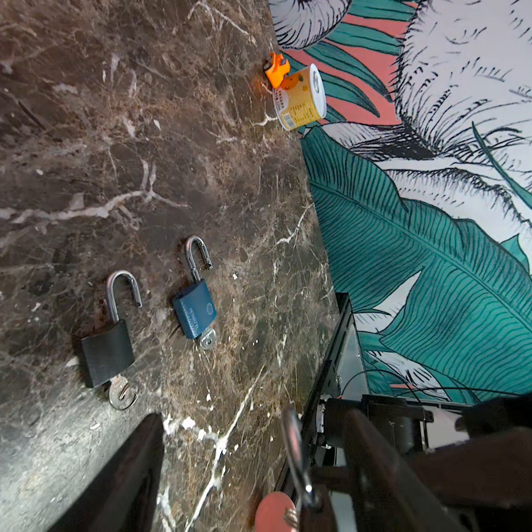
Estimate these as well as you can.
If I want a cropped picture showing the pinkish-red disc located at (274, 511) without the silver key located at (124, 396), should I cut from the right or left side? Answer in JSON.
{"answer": "left"}
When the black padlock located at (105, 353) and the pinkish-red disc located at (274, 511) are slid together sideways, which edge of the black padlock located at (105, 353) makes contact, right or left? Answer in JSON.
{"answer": "right"}
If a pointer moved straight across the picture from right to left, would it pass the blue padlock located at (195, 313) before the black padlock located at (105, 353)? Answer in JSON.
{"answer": "yes"}
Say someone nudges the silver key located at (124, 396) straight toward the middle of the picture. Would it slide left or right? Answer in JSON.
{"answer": "right"}
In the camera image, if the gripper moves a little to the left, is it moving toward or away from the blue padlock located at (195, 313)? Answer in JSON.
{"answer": "toward"}
